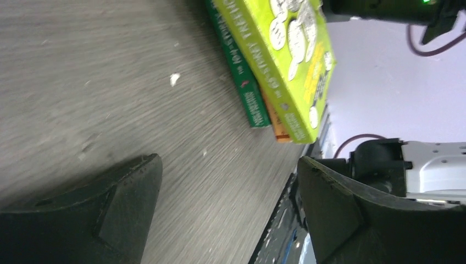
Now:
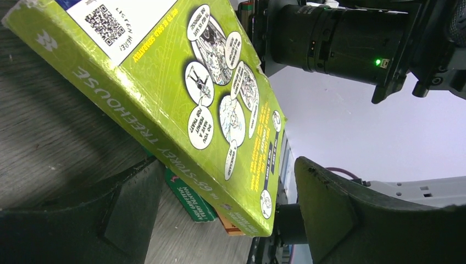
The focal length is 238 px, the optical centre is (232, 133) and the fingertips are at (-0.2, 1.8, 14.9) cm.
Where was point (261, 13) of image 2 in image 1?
out of view
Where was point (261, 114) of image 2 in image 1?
[316, 49]
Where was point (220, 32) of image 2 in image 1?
out of view
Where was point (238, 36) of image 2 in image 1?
out of view
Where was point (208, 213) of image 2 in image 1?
[264, 119]
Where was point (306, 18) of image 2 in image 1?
out of view
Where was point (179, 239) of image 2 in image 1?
[240, 136]
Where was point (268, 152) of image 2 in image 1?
[318, 81]
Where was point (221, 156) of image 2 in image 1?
[287, 61]
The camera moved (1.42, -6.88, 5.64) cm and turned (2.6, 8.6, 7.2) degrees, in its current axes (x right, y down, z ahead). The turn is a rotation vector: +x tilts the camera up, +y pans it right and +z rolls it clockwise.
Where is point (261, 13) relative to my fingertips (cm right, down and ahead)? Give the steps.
Match in image 1: out of view, so can't triangulate
Estimated depth ~ 20.3 cm
Right of the camera = (x - centre x) * depth / focal length = (261 - 232) * 20.3 / 238 = 2.5 cm
Down from the camera = (y - centre y) * depth / focal length = (13 - 133) * 20.3 / 238 = -10.2 cm
From the fingertips = (right, down, depth) - fingertips = (2.5, -10.2, 20.3) - (-0.2, 1.8, 14.9) = (2.7, -12.0, 5.4) cm
If I closed now, would that point be between the fingertips? no
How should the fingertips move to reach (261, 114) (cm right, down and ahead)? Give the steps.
Match in image 1: (316, 49)
Lens distortion: small
With the camera's turn undone = (316, 49) rotated by (-2.6, -8.6, -7.2) degrees = (267, 57)
Parallax in y = 57 - 114 = -57 px
Pixels from centre = 57 - 133 = -76 px
Depth = (focal length * move down - pixels from centre * move ahead) / parallax = (238 * (-6.88) - (-76) * 5.64) / (-57) = (-1637.44 - (-428.64)) / (-57) = -1208.8 / (-57) = 21.2 cm
Right of the camera = (x - centre x) * depth / focal length = (261 - 232) * 21.2 / 238 = 2.6 cm
Down from the camera = (y - centre y) * depth / focal length = (114 - 133) * 21.2 / 238 = -1.7 cm
From the fingertips = (right, down, depth) - fingertips = (2.6, -1.7, 21.2) - (-0.2, 1.8, 14.9) = (2.8, -3.5, 6.3) cm
If I closed now, would that point be between the fingertips? no
